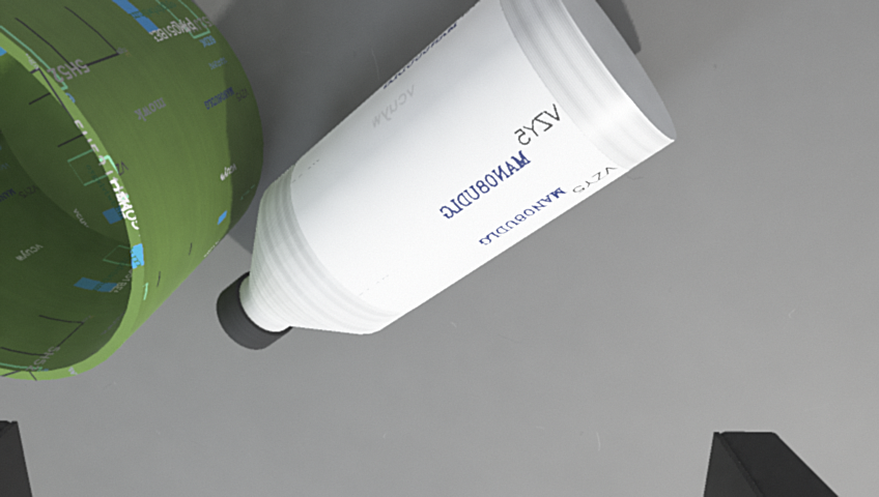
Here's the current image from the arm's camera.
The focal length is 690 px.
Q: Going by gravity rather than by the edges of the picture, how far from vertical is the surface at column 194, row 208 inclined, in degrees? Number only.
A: 2
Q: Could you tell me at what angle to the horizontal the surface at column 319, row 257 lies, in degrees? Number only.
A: 13
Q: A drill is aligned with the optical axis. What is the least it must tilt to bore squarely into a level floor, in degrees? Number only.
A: 31
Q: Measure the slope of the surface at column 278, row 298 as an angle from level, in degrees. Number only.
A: 31
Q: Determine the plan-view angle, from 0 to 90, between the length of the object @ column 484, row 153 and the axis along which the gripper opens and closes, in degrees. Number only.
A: 42
